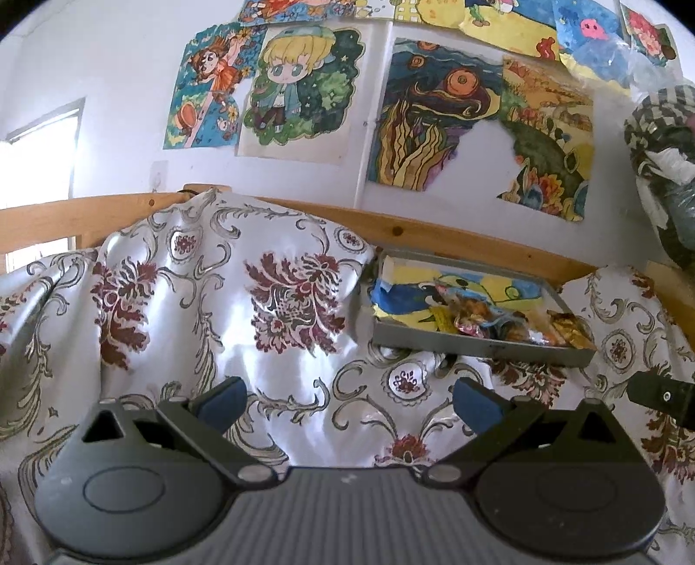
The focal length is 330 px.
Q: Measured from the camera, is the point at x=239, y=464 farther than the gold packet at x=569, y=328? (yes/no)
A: no
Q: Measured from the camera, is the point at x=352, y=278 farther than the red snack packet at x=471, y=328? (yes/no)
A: yes
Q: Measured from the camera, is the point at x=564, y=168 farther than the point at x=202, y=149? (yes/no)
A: no
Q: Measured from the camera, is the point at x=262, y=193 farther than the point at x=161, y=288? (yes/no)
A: yes
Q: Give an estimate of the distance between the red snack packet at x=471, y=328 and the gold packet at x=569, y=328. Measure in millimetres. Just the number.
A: 174
